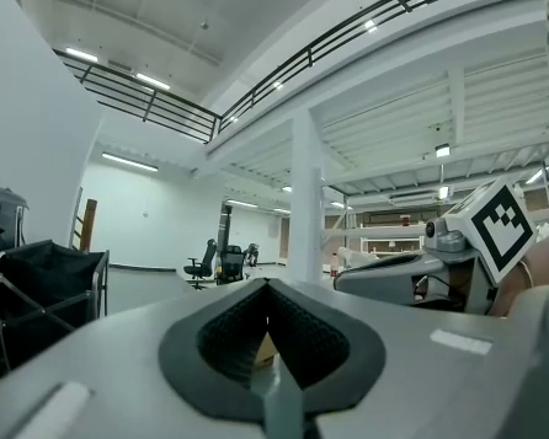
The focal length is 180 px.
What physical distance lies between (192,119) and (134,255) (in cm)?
321.3

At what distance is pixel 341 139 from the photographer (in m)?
2.62

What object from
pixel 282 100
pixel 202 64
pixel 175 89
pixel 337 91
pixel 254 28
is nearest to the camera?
pixel 337 91

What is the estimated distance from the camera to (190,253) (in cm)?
442.2

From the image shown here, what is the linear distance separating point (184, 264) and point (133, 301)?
7.496 feet

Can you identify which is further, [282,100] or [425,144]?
[425,144]

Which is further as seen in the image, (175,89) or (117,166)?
(175,89)

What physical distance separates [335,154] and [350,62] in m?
1.66

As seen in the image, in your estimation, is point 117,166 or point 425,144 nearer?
point 425,144

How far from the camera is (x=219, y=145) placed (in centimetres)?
307.2

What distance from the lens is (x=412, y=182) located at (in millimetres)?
1474

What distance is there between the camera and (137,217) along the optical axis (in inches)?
140.15

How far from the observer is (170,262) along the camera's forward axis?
4074mm

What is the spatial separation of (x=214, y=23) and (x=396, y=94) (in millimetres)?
4522

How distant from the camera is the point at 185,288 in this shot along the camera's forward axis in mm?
3229

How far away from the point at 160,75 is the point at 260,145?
211.30 inches

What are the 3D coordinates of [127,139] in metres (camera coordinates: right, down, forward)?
(-2.500, -1.280, 2.438)

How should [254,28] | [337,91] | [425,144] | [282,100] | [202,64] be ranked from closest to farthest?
1. [337,91]
2. [282,100]
3. [425,144]
4. [254,28]
5. [202,64]

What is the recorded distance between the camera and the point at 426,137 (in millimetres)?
2203

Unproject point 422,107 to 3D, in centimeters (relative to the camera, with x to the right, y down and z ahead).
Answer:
(182.5, -128.0, 165.6)

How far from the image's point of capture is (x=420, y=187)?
1479 millimetres

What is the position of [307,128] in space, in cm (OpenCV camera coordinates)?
(32.6, -87.9, 165.6)

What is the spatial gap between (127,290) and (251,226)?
406.1 centimetres
